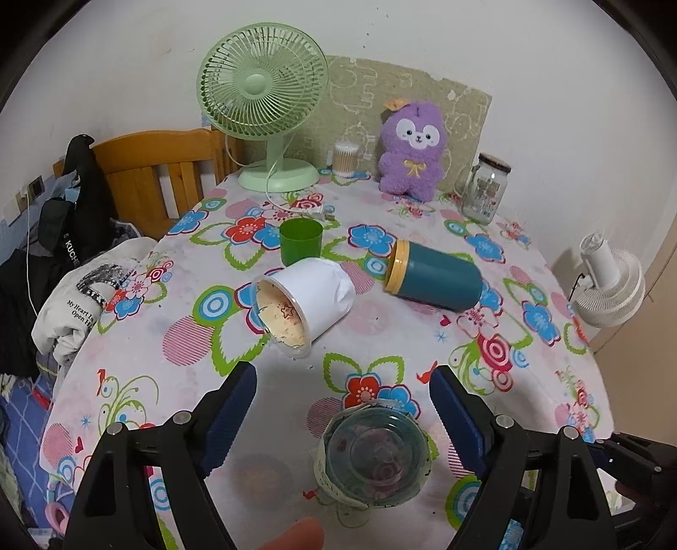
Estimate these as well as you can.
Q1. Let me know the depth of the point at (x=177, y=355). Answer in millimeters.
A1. roughly 212 mm

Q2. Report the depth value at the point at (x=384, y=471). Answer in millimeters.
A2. roughly 110 mm

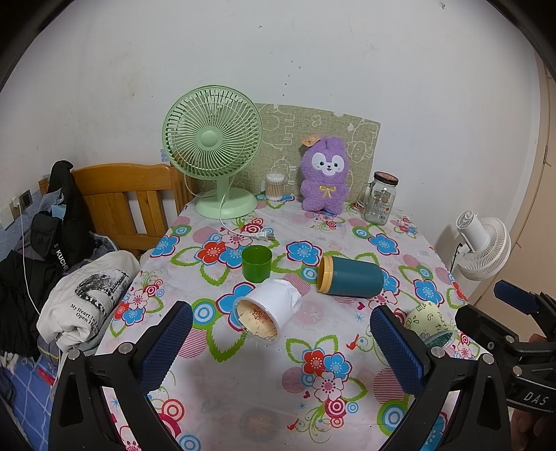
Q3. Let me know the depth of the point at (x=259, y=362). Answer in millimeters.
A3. roughly 248 mm

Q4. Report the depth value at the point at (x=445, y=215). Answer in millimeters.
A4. roughly 708 mm

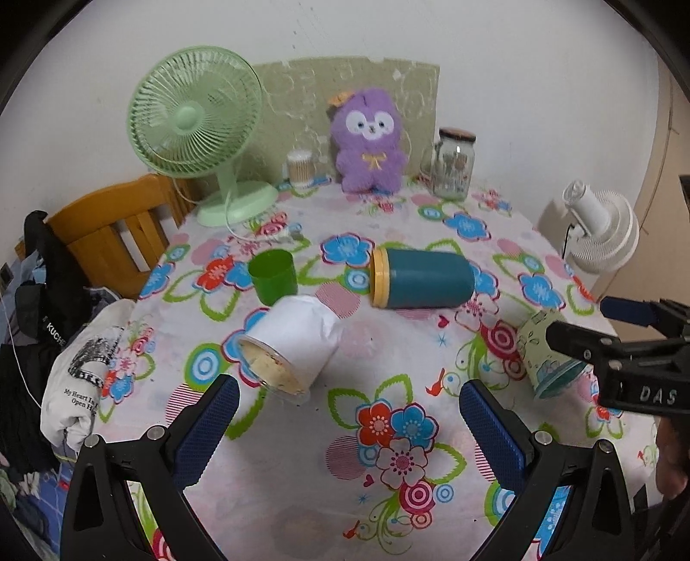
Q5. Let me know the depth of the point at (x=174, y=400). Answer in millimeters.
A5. roughly 213 mm

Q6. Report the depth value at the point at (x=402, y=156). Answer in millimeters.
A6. roughly 463 mm

